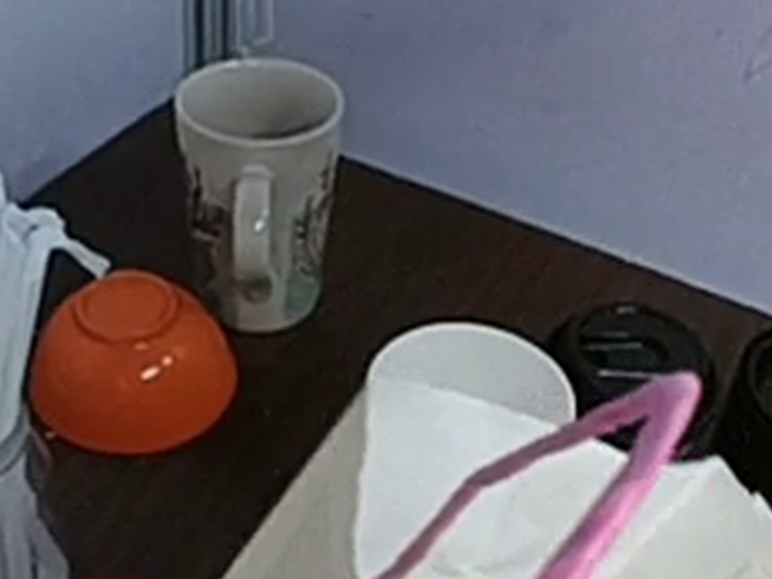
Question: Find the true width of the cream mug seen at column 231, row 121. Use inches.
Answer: Something like 3.1 in.

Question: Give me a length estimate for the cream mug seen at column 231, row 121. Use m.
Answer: Around 0.157 m long.

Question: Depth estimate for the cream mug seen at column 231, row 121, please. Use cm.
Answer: Roughly 62.9 cm.

